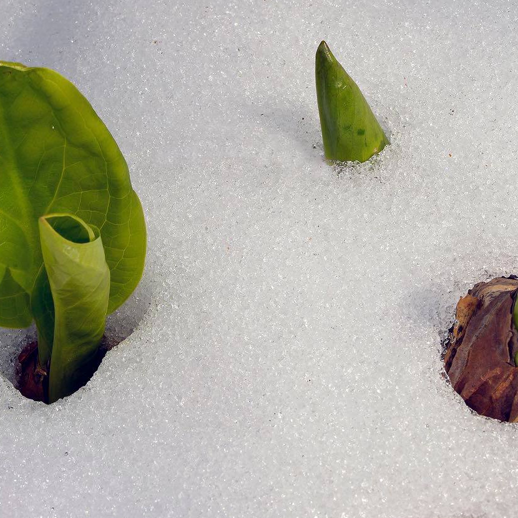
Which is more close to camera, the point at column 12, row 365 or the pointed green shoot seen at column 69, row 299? pointed green shoot seen at column 69, row 299
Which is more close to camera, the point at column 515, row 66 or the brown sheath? brown sheath
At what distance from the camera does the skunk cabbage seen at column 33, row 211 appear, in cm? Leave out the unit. 50.4
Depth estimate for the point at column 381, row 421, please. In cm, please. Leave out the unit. 49.5
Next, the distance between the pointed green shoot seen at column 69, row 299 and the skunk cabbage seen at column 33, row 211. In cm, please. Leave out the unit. 5.9
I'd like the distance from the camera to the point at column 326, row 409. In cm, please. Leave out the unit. 49.8
